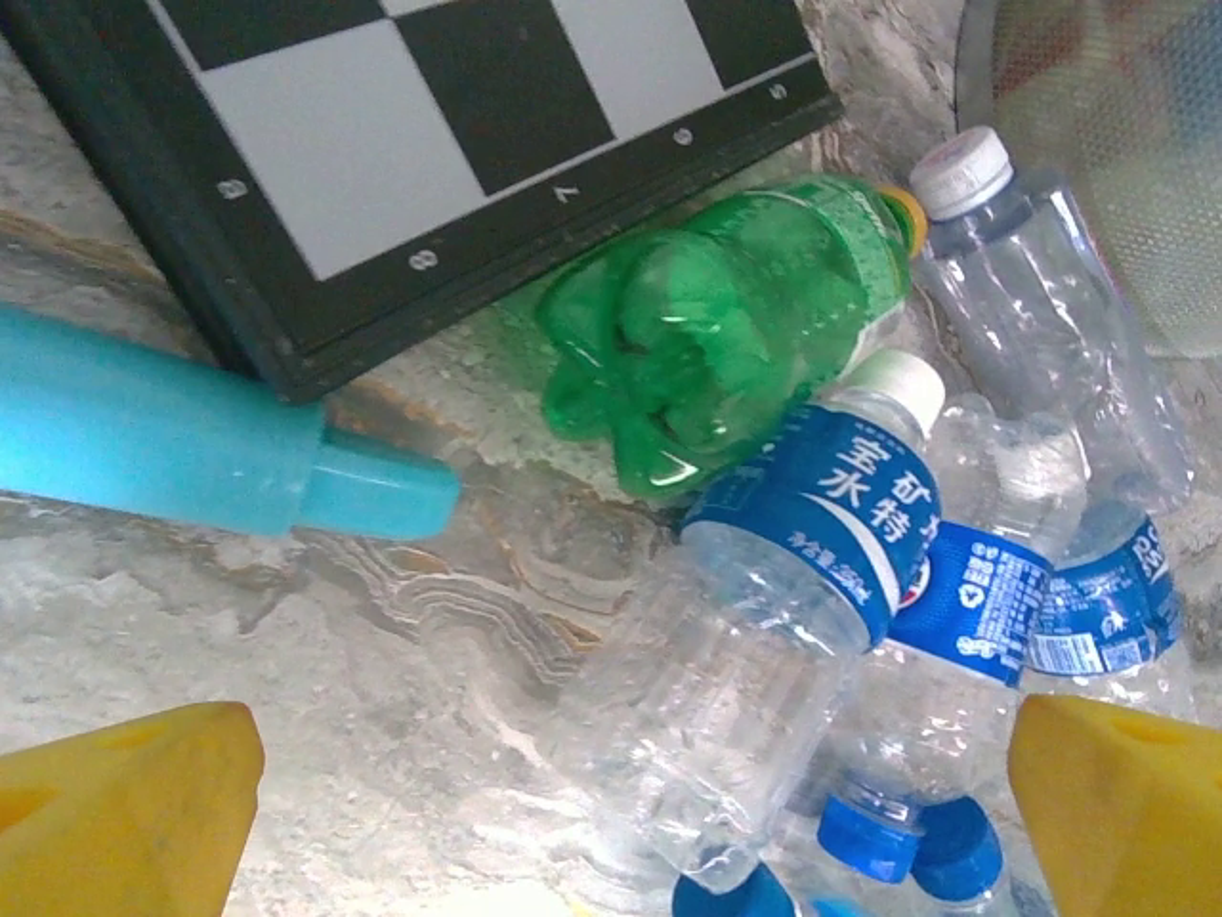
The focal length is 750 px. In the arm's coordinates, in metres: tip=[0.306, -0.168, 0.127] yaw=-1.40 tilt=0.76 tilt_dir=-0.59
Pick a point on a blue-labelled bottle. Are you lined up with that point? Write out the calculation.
Blue-labelled bottle: pixel (690, 725)
Spot straight below the gripper: (384, 628)
Error right in the image ~ 0.054 m
Error up in the image ~ -0.020 m
Image right, in the arm's axes = (cos(yaw), sin(yaw)) = (cos(-1.40), sin(-1.40)) = (0.170, -0.985)
Image up, in the arm's axes = (-sin(yaw), cos(yaw)) = (0.985, 0.170)
Move = error right * image right + error up * image up = 0.054 * (0.170, -0.985) + (-0.020) * (0.985, 0.170) = (-0.011, -0.057) m
New position = tip + move = (0.306, -0.168) + (-0.011, -0.057) = (0.295, -0.225) m
Length of the move = sqrt((-0.011)**2 + (-0.057)**2) = 0.058 m
Lined up (within 0.02 m)? 0.058 >= 0.02, so no
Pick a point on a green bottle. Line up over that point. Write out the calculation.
Green bottle: pixel (694, 329)
Spot straight below the gripper: (384, 628)
Error right in the image ~ 0.044 m
Error up in the image ~ 0.066 m
Image right, in the arm's axes = (cos(yaw), sin(yaw)) = (cos(-1.40), sin(-1.40)) = (0.170, -0.985)
Image up, in the arm's axes = (-sin(yaw), cos(yaw)) = (0.985, 0.170)
Move = error right * image right + error up * image up = 0.044 * (0.170, -0.985) + 0.066 * (0.985, 0.170) = (0.072, -0.032) m
New position = tip + move = (0.306, -0.168) + (0.072, -0.032) = (0.378, -0.200) m
Length of the move = sqrt(0.072**2 + (-0.032)**2) = 0.079 m
Lined up before moving (within 0.02 m)? 0.079 >= 0.02, so no
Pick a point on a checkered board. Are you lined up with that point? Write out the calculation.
Checkered board: pixel (379, 163)
Spot straight below the gripper: (384, 628)
Error right in the image ~ -0.015 m
Error up in the image ~ 0.098 m
Image right, in the arm's axes = (cos(yaw), sin(yaw)) = (cos(-1.40), sin(-1.40)) = (0.170, -0.985)
Image up, in the arm's axes = (-sin(yaw), cos(yaw)) = (0.985, 0.170)
Move = error right * image right + error up * image up = -0.015 * (0.170, -0.985) + 0.098 * (0.985, 0.170) = (0.094, 0.031) m
New position = tip + move = (0.306, -0.168) + (0.094, 0.031) = (0.400, -0.137) m
Length of the move = sqrt(0.094**2 + 0.031**2) = 0.099 m
Lined up (within 0.02 m)? 0.099 >= 0.02, so no
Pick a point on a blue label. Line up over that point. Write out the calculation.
Blue label: pixel (974, 610)
Spot straight below the gripper: (384, 628)
Error right in the image ~ 0.162 m
Error up in the image ~ -0.002 m
Image right, in the arm's axes = (cos(yaw), sin(yaw)) = (cos(-1.40), sin(-1.40)) = (0.170, -0.985)
Image up, in the arm's axes = (-sin(yaw), cos(yaw)) = (0.985, 0.170)
Move = error right * image right + error up * image up = 0.162 * (0.170, -0.985) + (-0.002) * (0.985, 0.170) = (0.026, -0.160) m
New position = tip + move = (0.306, -0.168) + (0.026, -0.160) = (0.332, -0.328) m
Length of the move = sqrt(0.026**2 + (-0.160)**2) = 0.162 m
Lined up before moving (within 0.02 m)? 0.162 >= 0.02, so no
